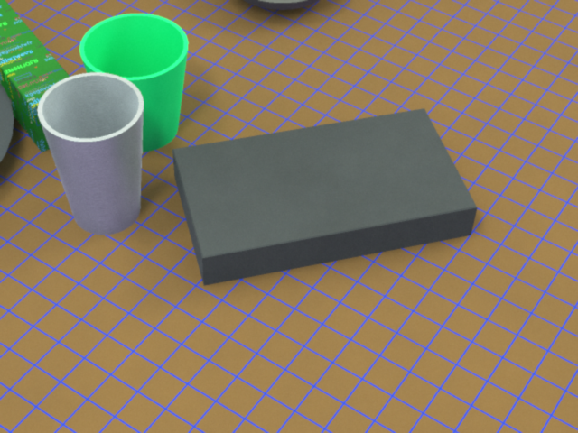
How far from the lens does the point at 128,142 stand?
0.674 meters

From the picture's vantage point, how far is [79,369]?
65.7 cm

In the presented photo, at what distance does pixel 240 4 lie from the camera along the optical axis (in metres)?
0.926

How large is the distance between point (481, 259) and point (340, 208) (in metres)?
0.107

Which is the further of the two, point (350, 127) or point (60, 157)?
point (350, 127)

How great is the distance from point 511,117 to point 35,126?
14.66 inches

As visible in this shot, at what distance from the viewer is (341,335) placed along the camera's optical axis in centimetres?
68.0

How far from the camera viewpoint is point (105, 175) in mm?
683

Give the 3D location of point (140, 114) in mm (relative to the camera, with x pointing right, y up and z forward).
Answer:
(-97, 67, 673)

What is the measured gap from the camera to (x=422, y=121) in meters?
0.779

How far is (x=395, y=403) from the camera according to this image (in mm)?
645

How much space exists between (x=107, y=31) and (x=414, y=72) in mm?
259

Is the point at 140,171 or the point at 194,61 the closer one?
the point at 140,171

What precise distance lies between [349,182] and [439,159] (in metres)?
0.071

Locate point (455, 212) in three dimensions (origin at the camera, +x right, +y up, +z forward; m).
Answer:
(0.116, 0.003, 0.718)

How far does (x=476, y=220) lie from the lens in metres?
0.753
